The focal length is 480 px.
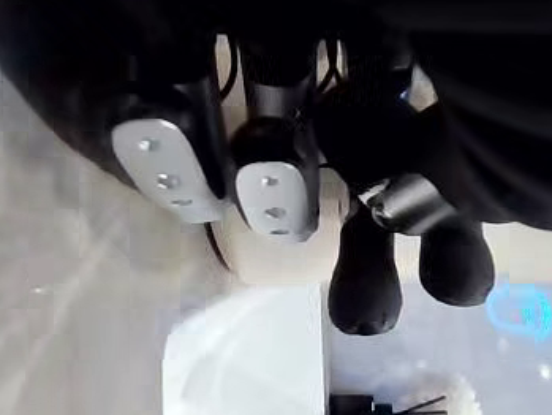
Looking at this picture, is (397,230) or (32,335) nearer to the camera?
(32,335)

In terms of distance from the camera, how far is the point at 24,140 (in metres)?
0.07

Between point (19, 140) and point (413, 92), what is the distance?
0.06 m

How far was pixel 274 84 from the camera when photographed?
9.3cm

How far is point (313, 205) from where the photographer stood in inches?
4.42

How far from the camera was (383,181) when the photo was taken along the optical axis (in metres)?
0.09

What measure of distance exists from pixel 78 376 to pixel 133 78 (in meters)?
0.06

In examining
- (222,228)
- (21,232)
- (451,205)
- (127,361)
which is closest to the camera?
(21,232)

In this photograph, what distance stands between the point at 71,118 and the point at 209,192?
0.100ft

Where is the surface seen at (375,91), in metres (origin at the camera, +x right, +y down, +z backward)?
(0.018, -0.020, -0.085)

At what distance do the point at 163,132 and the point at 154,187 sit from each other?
0.02 meters

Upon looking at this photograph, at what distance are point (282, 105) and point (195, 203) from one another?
0.103 ft

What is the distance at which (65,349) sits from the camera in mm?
92

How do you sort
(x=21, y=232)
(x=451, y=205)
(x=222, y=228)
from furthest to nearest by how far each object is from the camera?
(x=222, y=228)
(x=451, y=205)
(x=21, y=232)

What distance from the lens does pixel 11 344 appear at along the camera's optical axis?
0.232 feet

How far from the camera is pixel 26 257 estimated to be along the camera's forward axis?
70mm

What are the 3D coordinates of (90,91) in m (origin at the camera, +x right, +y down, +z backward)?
(-0.035, -0.022, -0.100)

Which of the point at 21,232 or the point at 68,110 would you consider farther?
the point at 68,110

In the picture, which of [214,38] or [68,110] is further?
[68,110]

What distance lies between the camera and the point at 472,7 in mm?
56

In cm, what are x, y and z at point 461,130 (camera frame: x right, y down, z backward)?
(2.6, -1.1, -6.5)

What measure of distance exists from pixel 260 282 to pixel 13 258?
13.7 cm

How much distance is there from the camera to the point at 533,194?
63 millimetres
